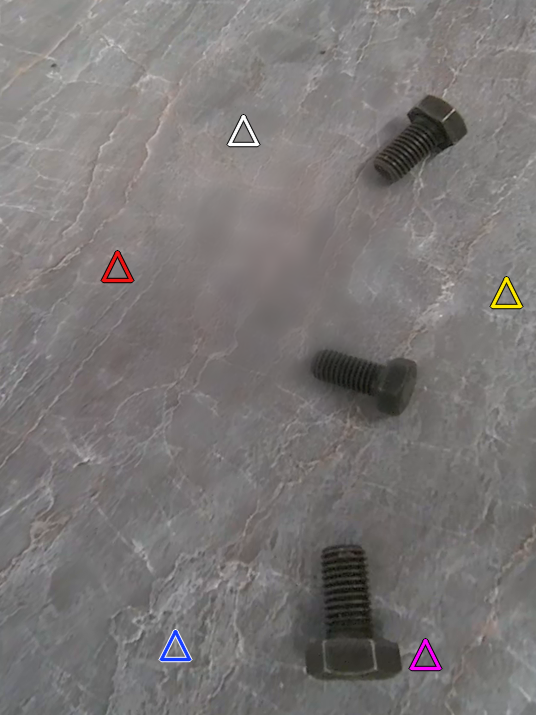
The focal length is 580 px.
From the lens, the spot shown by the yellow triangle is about 21.3 cm away.
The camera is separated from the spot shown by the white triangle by 25.8 cm.
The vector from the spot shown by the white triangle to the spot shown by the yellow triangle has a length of 13.2 cm.
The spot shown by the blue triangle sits 19.3 cm from the camera.
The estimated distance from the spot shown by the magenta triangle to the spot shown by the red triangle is 17.5 cm.
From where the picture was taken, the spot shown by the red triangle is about 24.4 cm away.
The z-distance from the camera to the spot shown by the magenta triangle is 18.1 cm.
